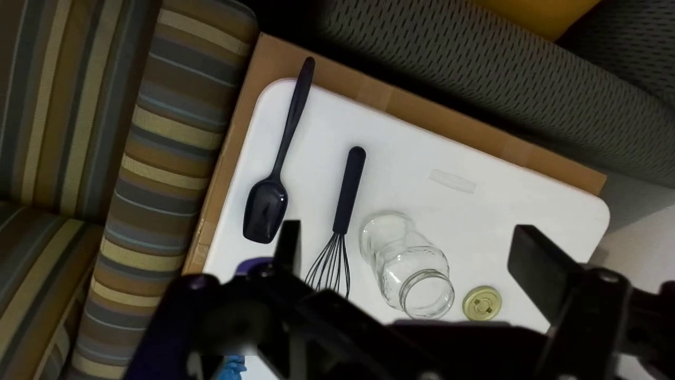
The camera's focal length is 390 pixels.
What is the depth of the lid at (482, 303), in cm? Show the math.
Physical size ~ 6.7 cm
Edge pixels: (462, 303), (501, 303)
Size in pixels = 501 - 462 = 39 px
Distance from the camera = focal length * physical size / size in pixels = 390 * 6.7 / 39 = 67.0 cm
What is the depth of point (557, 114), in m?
0.63
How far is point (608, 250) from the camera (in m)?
0.87
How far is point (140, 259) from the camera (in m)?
0.60
